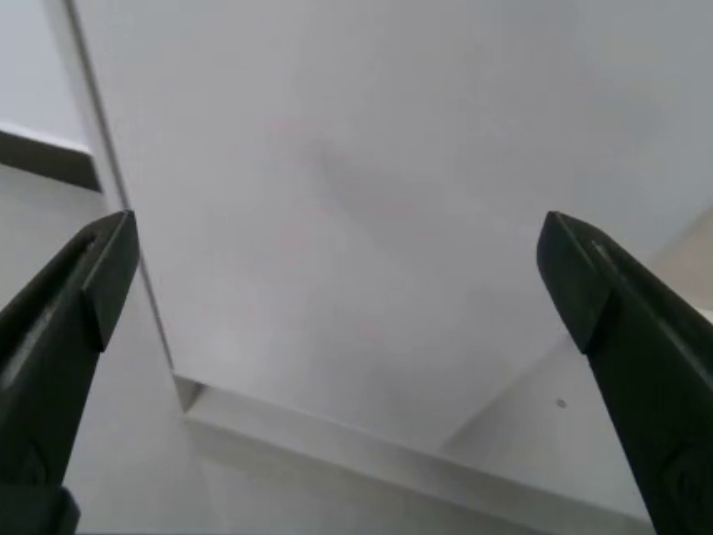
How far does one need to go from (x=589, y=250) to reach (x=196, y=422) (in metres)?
0.63

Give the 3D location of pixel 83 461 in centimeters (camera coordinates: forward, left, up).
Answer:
(61.7, 32.1, -22.8)

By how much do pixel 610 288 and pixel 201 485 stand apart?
0.62 metres

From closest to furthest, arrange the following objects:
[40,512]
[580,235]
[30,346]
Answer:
[40,512]
[30,346]
[580,235]

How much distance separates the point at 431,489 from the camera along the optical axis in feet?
2.24

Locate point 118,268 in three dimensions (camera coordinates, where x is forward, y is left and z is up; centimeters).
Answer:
(11.5, 5.2, 0.0)

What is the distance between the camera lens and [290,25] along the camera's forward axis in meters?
0.21

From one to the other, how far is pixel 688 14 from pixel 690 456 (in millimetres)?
166

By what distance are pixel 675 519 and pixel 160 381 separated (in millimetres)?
673

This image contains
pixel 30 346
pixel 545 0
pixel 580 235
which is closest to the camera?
pixel 30 346

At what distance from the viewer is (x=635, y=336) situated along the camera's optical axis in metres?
0.10

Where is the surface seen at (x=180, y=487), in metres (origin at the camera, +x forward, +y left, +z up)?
(0.625, 0.207, -0.258)

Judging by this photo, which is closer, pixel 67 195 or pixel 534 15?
pixel 534 15

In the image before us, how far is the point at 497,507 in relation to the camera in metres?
0.69

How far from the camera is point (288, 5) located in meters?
0.21

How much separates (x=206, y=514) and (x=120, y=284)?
0.59 metres

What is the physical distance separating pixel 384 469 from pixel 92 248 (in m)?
0.63

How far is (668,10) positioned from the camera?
0.626 ft

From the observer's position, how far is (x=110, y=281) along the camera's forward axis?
11.0 cm

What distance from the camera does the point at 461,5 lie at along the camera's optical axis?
0.654ft

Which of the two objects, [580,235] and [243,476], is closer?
[580,235]

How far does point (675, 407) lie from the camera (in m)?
0.09

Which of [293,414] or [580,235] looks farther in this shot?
[293,414]
